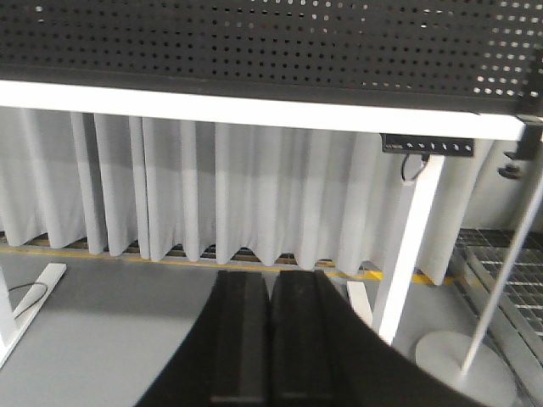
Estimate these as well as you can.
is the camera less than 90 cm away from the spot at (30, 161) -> no
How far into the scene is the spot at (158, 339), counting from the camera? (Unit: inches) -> 50.0 in
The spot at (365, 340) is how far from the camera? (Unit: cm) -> 8.0 cm
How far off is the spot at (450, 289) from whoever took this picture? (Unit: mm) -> 1580 mm
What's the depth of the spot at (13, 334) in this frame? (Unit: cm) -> 121.0 cm
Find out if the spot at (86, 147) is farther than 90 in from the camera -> no
